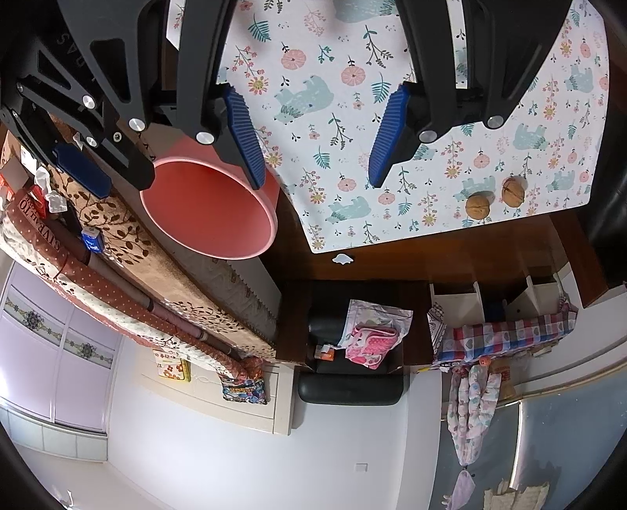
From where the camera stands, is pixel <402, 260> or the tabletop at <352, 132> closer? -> For pixel <402, 260> versus the tabletop at <352, 132>, closer to the camera is the tabletop at <352, 132>.
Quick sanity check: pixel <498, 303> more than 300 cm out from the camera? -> No.
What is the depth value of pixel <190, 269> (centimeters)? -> From where the picture was taken, pixel <190, 269> is about 67 cm away.
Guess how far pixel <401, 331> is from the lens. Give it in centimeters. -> The camera is separated from pixel <401, 331> by 122 cm.
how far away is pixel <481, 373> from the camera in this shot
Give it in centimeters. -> The camera sees pixel <481, 373> at a depth of 117 cm.
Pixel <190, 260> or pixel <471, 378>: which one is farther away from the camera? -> Comparing pixel <471, 378> and pixel <190, 260>, the more distant object is pixel <471, 378>.
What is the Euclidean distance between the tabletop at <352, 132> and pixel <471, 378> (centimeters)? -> The estimated distance from pixel <471, 378> to the tabletop at <352, 132> is 174 cm.
